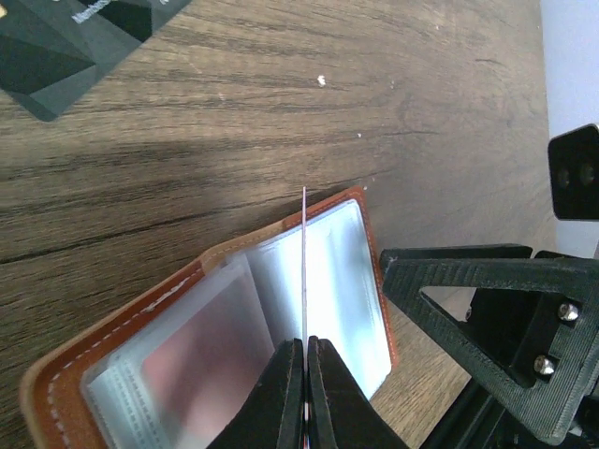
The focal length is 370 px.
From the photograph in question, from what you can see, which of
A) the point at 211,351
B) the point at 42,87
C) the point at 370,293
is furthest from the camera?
the point at 370,293

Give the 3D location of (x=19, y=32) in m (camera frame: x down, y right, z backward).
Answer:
(-0.049, -0.072, -0.092)

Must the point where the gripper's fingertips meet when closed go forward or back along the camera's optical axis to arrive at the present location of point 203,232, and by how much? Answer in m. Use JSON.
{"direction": "forward", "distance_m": 0.032}

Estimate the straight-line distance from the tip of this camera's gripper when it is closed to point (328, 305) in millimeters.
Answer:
63

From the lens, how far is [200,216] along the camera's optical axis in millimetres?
127

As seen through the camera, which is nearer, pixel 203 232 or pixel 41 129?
pixel 41 129

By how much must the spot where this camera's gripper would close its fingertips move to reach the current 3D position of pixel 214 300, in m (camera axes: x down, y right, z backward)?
(-0.011, -0.030, -0.025)

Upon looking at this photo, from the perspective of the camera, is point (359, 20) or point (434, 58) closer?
point (359, 20)

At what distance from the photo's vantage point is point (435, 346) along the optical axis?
0.249 meters

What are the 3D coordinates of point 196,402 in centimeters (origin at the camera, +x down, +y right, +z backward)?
(5.3, -3.3, -11.1)

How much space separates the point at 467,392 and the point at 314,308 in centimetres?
21.2

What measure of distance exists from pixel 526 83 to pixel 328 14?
338mm

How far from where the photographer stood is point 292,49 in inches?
6.20

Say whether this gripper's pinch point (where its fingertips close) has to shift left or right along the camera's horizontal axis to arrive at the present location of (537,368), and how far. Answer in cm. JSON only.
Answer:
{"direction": "right", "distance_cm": 8.4}

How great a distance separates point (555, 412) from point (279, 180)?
0.131 meters

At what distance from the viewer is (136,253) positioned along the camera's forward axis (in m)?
0.112

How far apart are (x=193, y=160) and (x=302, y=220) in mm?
49

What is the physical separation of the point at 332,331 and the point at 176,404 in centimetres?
7.3

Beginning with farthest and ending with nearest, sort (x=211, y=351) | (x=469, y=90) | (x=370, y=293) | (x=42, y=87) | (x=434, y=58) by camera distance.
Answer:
(x=469, y=90) > (x=434, y=58) > (x=370, y=293) > (x=211, y=351) > (x=42, y=87)

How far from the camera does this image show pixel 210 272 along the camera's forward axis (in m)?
0.126

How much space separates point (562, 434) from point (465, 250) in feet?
0.284

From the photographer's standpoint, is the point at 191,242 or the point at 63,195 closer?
the point at 63,195

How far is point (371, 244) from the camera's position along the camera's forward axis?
0.611ft

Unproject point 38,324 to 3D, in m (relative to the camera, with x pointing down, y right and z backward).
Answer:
(0.025, -0.069, -0.094)

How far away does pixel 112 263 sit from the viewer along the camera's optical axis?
4.20 inches

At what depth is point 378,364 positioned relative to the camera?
0.185 m

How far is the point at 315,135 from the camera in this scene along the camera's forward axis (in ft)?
0.550
